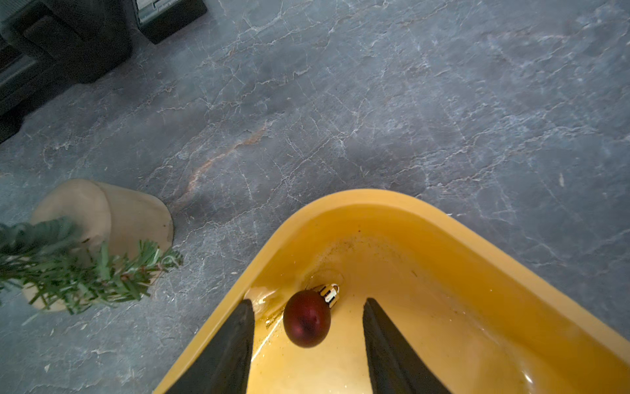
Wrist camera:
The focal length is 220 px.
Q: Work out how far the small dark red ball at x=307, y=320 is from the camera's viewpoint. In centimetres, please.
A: 12
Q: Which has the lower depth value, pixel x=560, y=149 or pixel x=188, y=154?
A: pixel x=560, y=149
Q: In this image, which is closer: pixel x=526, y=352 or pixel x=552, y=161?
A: pixel x=526, y=352
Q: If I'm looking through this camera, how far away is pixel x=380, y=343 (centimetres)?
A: 7
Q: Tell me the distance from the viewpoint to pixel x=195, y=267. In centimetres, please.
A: 17
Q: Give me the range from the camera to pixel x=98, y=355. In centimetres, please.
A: 17
